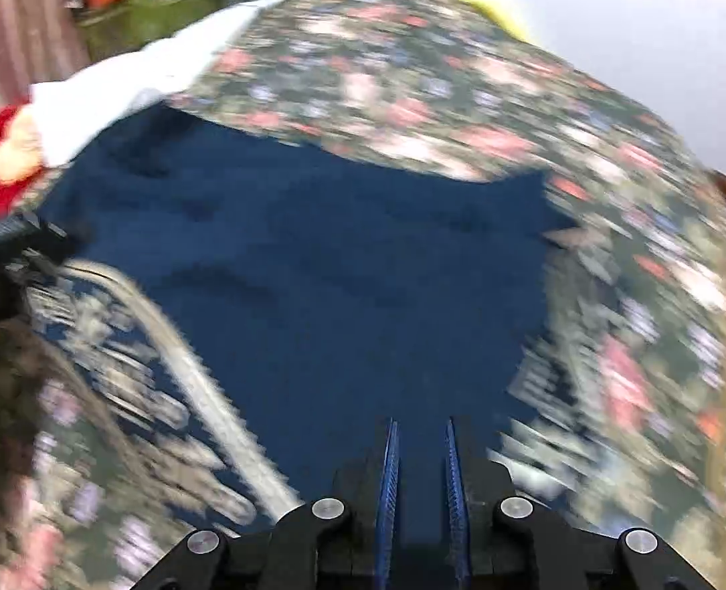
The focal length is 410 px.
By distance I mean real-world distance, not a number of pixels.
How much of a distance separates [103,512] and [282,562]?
17.9cm

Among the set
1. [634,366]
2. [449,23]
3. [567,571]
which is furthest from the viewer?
[449,23]

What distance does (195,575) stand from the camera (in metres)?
0.055

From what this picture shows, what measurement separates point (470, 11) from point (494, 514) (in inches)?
26.68

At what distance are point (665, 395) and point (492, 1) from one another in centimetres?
127.9

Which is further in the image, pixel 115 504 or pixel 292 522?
pixel 115 504

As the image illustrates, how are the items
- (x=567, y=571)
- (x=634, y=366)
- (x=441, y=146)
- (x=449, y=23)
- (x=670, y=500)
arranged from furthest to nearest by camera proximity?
1. (x=449, y=23)
2. (x=441, y=146)
3. (x=634, y=366)
4. (x=670, y=500)
5. (x=567, y=571)

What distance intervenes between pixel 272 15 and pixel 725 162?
55.25 inches

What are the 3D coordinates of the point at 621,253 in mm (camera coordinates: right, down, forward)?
(189, -34, 259)

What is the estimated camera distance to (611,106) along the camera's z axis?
0.407 metres

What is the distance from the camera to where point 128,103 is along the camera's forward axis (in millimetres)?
472

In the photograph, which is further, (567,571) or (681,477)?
(681,477)

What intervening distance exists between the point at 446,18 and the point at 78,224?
1.731ft

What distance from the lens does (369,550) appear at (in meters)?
0.064

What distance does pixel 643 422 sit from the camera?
0.601 feet

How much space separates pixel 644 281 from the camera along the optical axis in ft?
0.803

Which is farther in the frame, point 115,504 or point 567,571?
point 115,504

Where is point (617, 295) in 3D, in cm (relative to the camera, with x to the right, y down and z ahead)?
(16.8, -0.2, 23.5)

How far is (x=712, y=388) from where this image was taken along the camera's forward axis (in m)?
0.197

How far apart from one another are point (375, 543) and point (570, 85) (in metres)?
0.552

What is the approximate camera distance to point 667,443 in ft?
0.581

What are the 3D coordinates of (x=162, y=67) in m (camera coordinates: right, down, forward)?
(-0.326, -0.354, 0.517)

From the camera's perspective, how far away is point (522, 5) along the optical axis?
95.7 centimetres
